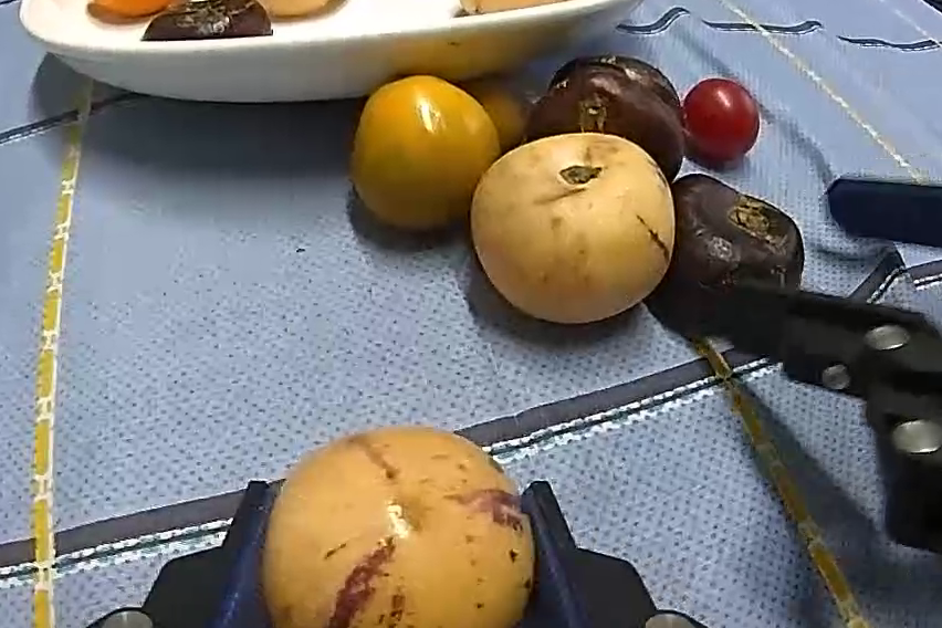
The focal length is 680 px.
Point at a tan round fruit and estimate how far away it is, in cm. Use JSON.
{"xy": [400, 541], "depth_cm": 9.1}
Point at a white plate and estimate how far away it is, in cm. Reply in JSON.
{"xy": [383, 32], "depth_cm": 15.3}
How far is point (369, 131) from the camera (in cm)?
16.0
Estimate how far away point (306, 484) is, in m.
0.10
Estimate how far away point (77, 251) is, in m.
0.17
